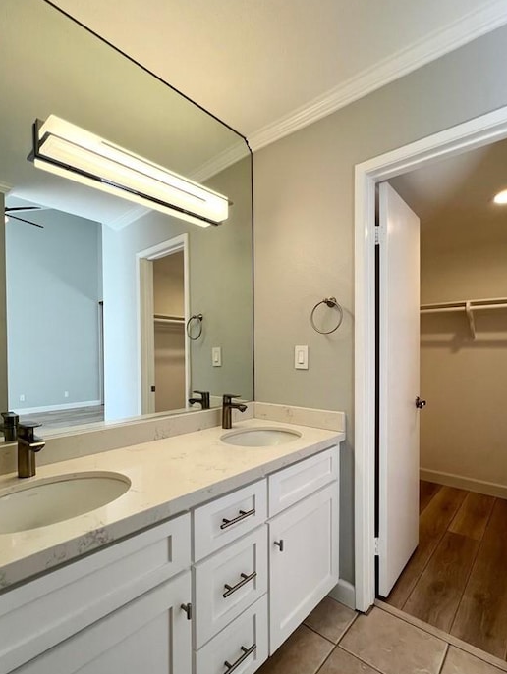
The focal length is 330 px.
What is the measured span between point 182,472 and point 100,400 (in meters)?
0.53

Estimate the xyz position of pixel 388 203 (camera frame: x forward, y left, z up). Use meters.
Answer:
(1.65, -0.63, 0.62)

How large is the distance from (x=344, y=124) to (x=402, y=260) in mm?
704

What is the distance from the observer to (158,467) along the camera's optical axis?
1053 mm

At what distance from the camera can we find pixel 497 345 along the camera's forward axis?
280 cm

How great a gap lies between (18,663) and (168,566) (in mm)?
323

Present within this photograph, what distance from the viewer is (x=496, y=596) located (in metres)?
1.58

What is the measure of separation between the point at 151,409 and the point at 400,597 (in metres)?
1.52

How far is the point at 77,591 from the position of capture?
628 mm

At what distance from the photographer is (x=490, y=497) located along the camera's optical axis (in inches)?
106

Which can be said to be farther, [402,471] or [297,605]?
[402,471]

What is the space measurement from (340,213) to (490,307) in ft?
5.92

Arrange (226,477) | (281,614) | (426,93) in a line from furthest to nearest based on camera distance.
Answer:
(426,93) > (281,614) > (226,477)

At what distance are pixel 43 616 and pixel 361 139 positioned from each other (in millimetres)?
1927

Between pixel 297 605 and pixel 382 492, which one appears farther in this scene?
pixel 382 492

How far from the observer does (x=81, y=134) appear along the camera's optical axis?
127 centimetres

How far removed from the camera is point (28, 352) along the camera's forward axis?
3.65 feet

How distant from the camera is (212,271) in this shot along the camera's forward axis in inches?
73.5

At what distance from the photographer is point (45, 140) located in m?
1.19

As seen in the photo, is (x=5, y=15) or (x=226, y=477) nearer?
(x=226, y=477)

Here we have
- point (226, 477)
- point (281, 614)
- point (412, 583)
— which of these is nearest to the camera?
point (226, 477)

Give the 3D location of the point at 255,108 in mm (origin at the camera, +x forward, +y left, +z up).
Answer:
(1725, -6, 1105)

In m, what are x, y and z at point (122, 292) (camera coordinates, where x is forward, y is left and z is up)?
(1.50, 0.59, 0.19)
